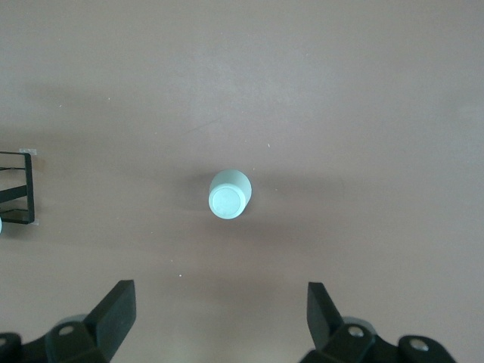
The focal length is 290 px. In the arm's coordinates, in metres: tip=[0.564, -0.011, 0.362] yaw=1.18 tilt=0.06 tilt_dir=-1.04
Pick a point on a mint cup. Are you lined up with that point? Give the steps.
Mint cup: at (229, 195)
Where the gripper would land: (241, 192)
Gap right in the picture ≈ -0.017 m
Gap up in the picture ≈ -0.003 m
Picture right, in the arm's axes = (cos(yaw), sin(yaw)) = (cos(1.18), sin(1.18)) = (0.381, 0.925)
Picture up, in the arm's axes = (-sin(yaw), cos(yaw)) = (-0.925, 0.381)
Move = gap right × picture right + gap up × picture up = -0.017 × (0.381, 0.925) + (-0.003) × (-0.925, 0.381) = (-0.004, -0.017) m
New position = tip + move = (0.564, -0.011) + (-0.004, -0.017) = (0.560, -0.028) m
Length of the move = √((-0.004)² + (-0.017)²) = 0.017 m
Lined up (within 0.02 m)? 0.017 < 0.02, so yes
